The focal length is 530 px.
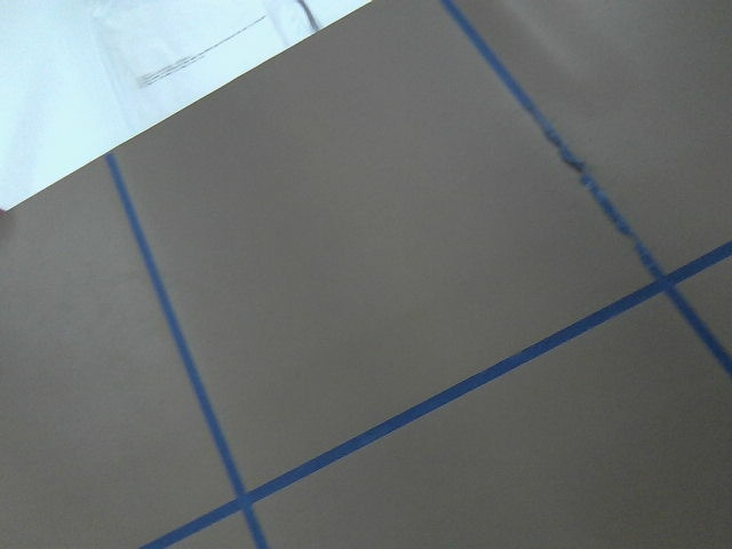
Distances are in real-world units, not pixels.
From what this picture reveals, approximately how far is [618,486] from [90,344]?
489 mm

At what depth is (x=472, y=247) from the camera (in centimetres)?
47.3

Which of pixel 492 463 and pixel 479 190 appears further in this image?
pixel 479 190

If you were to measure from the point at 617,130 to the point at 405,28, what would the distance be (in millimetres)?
236

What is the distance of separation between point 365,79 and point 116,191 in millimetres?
291

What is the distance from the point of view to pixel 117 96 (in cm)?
74.5

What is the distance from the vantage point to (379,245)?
1.616ft

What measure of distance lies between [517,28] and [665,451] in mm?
404

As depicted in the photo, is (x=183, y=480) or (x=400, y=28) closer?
(x=183, y=480)

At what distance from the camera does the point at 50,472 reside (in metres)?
0.500

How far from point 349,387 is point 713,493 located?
0.938 ft

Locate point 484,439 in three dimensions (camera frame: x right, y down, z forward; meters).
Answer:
(0.095, 0.131, 0.430)

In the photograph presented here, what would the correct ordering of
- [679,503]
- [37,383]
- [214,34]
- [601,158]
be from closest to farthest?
[679,503] → [601,158] → [37,383] → [214,34]

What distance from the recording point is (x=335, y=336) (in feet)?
1.568

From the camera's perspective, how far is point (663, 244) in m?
0.440

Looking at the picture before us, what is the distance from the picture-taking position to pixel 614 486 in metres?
0.401

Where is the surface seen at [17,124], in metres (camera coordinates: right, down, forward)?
(-0.508, -0.224, 0.771)

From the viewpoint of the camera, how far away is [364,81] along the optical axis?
1.785ft

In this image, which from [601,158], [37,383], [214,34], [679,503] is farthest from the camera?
[214,34]

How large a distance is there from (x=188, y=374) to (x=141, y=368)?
0.050 meters

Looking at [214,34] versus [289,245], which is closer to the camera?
[289,245]

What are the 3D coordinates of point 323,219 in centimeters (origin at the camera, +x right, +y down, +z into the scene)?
(-4.2, -5.6, 51.2)

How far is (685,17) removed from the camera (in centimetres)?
49.1
